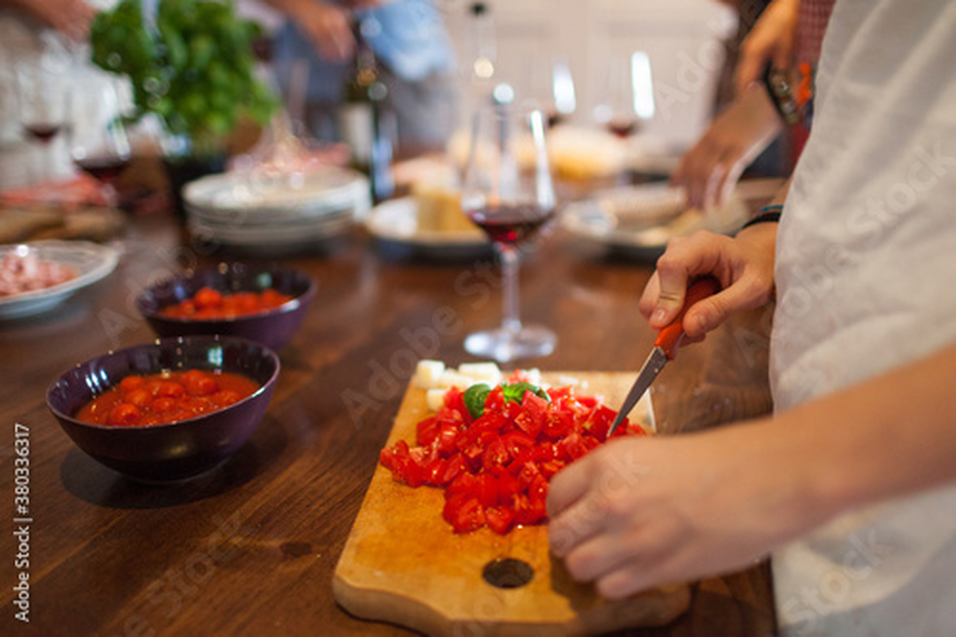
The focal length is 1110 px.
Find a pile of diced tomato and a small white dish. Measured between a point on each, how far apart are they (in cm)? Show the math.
Pile of diced tomato: at (501, 454), depth: about 74.0 cm
Small white dish: at (647, 219), depth: about 123.4 cm
Gap in the image plane: about 26.5 cm
Depth gap = 123.4 - 74.0 = 49.4 cm
Distance = sqrt(gap in the image plane^2 + depth gap^2) = sqrt(26.5^2 + 49.4^2) = 56.1 cm
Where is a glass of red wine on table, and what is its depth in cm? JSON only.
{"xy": [509, 213], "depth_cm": 98.1}
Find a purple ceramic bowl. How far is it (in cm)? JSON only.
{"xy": [173, 437], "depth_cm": 73.6}
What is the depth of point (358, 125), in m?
1.482
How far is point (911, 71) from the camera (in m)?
0.669
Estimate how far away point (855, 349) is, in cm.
66.0
